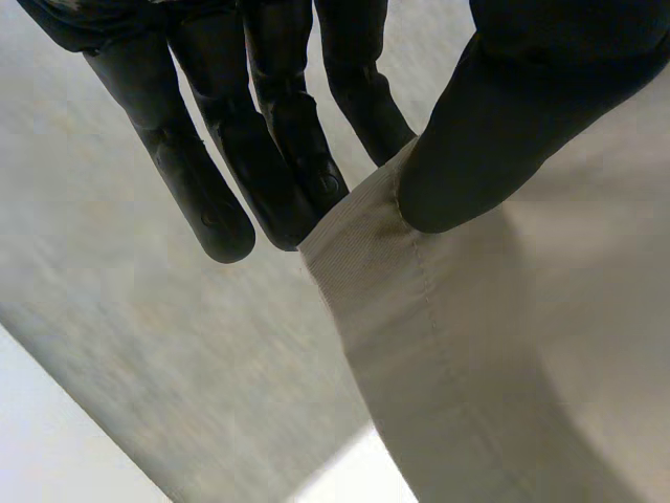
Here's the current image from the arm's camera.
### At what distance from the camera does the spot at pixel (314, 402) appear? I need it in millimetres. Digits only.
735

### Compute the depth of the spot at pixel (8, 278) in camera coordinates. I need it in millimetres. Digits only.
637

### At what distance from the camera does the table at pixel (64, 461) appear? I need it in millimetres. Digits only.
608

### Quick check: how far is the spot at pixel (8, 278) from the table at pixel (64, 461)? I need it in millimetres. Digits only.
294

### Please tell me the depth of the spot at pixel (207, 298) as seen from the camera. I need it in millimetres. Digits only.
697

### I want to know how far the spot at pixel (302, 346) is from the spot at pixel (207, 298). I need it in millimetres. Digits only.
183

